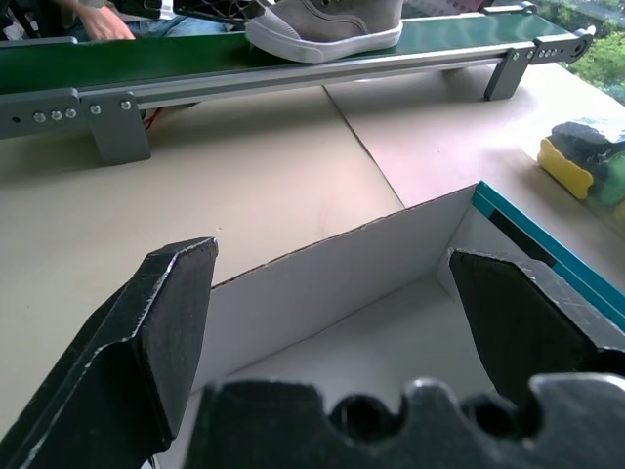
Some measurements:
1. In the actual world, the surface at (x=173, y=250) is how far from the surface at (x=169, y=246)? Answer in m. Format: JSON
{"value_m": 0.006}
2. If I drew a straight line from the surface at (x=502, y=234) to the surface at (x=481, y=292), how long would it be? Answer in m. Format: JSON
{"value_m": 0.177}
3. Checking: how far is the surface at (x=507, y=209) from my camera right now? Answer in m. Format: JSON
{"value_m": 0.236}
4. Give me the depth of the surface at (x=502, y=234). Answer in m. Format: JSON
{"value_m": 0.243}
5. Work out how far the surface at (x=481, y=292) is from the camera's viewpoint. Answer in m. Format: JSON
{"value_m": 0.087}
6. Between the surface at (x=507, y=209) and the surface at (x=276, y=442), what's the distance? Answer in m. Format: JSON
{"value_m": 0.234}
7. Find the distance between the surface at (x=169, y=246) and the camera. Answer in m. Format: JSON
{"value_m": 0.085}
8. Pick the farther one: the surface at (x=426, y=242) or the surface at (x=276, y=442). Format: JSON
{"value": "surface at (x=426, y=242)"}
